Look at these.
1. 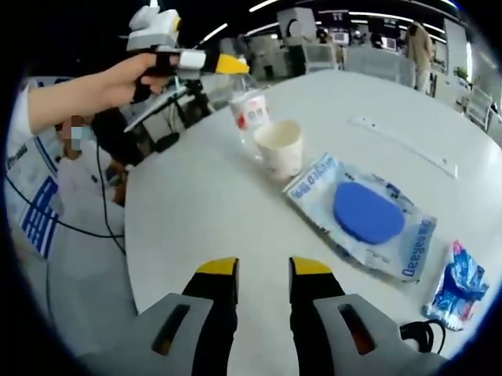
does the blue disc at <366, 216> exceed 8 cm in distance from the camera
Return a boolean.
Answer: true
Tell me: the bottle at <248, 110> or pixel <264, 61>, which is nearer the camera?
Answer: In the depth comparison of the bottle at <248, 110> and pixel <264, 61>, the closer one is the bottle at <248, 110>.
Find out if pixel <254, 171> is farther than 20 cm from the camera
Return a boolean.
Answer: true
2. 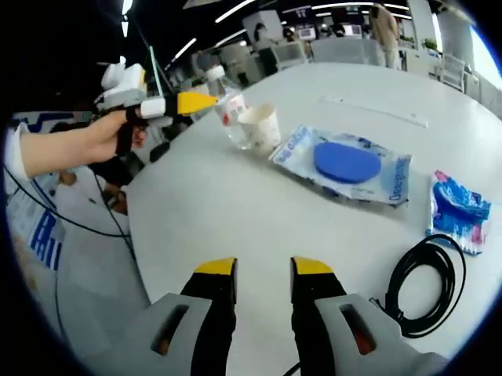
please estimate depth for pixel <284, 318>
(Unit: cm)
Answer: From the viewpoint of this photo, pixel <284, 318> is 12 cm away.
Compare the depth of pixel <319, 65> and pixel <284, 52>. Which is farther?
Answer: Between pixel <319, 65> and pixel <284, 52>, the object deeper in the scene is pixel <284, 52>.
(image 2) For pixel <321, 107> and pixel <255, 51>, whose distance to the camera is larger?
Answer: Of pixel <321, 107> and pixel <255, 51>, the one sitting further away is pixel <255, 51>.
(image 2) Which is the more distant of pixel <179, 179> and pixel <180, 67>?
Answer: Between pixel <179, 179> and pixel <180, 67>, the greater distance from the camera belongs to pixel <180, 67>.
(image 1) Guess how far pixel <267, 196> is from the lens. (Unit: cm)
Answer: The distance from the camera to pixel <267, 196> is 25 cm.
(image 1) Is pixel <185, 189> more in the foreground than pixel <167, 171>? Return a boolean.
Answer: true
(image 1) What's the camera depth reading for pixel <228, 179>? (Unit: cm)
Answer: The camera is separated from pixel <228, 179> by 30 cm.
